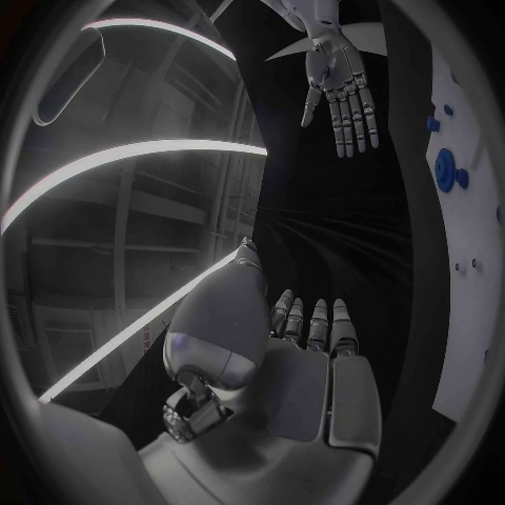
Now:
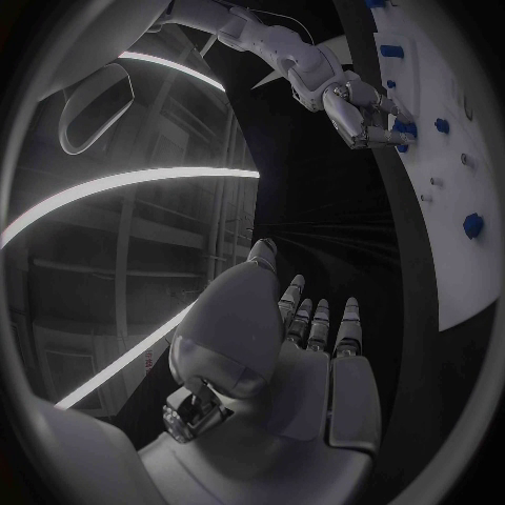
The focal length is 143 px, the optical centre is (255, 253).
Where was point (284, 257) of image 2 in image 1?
[287, 247]
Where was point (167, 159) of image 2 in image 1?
[170, 129]
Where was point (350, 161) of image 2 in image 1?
[366, 155]
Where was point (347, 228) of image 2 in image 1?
[356, 227]
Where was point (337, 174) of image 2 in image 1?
[350, 166]
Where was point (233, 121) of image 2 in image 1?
[242, 92]
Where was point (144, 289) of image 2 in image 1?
[143, 263]
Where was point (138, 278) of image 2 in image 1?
[137, 252]
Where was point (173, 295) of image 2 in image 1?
[172, 269]
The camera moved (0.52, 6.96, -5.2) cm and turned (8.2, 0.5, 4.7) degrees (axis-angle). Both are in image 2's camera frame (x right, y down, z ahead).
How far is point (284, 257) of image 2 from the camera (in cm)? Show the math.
Same point in image 1: (287, 247)
Lens distortion: small
Without the rotation = (287, 247) rotated by (-8.2, -0.5, -4.7) degrees = (286, 265)
Disparity in y = 265 - 257 = 8 px, too small to triangulate
Depth by eye ≈ 108.2 cm
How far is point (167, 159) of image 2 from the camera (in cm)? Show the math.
Same point in image 1: (170, 129)
Lens distortion: too large to triangulate
Depth by eye ≈ 184.8 cm
